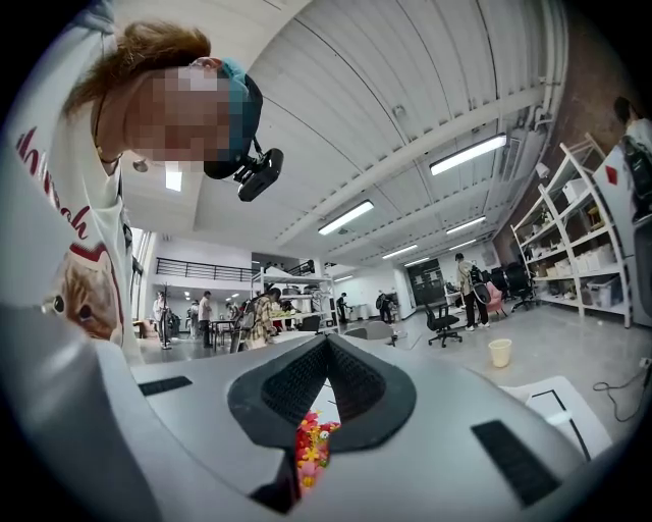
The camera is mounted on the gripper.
how far away is the surface at (311, 202) from the surface at (243, 259) ~3.55 m
What's the depth of the surface at (238, 274) in this frame? ~4.75 m
Estimate the true distance between the surface at (460, 344) and the surface at (238, 274). ~6.09 m
